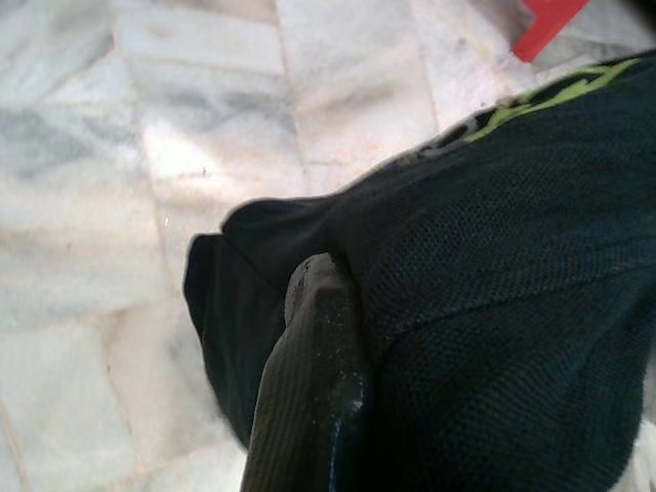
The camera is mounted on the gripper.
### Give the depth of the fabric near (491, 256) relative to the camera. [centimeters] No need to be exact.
It's 7 cm away.

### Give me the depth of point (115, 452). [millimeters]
It's roughly 606 mm from the lens.

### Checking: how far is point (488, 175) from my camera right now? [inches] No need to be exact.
That's 3 in.

